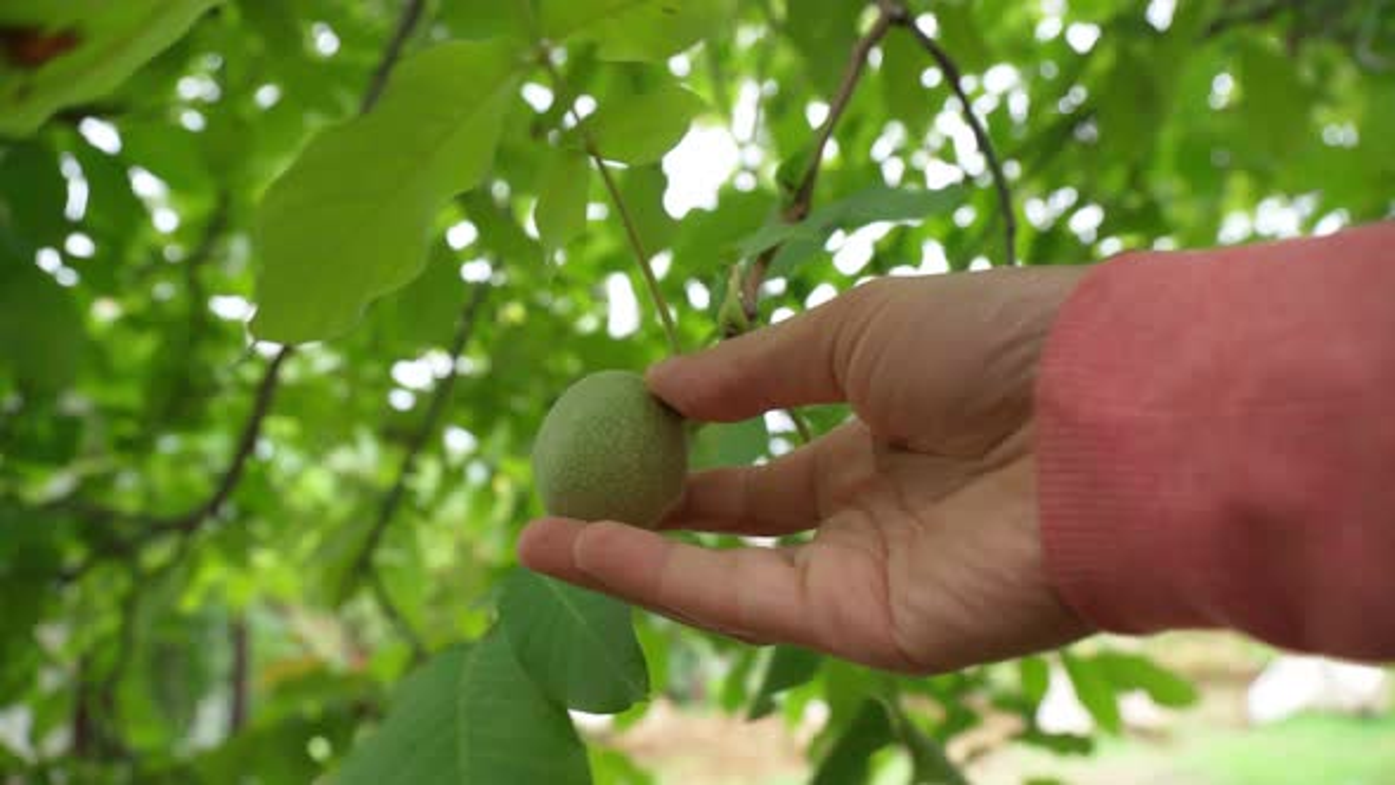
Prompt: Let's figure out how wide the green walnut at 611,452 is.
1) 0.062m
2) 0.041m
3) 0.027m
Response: 2

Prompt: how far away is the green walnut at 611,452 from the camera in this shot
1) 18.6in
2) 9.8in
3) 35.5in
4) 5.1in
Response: 1

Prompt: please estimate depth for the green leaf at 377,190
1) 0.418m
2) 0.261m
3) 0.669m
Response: 1

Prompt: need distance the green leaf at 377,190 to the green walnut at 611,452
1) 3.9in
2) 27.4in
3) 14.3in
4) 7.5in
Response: 1

